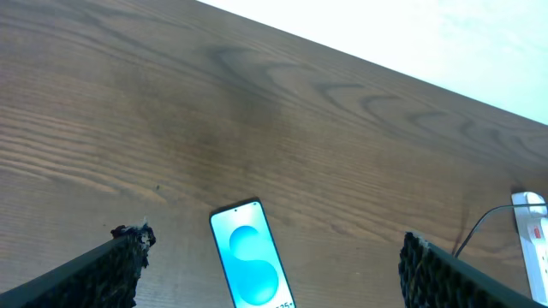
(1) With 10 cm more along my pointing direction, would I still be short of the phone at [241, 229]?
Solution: yep
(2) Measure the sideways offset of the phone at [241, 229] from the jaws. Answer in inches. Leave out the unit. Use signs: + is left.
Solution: 1.9
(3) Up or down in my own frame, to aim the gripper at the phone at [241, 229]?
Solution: down
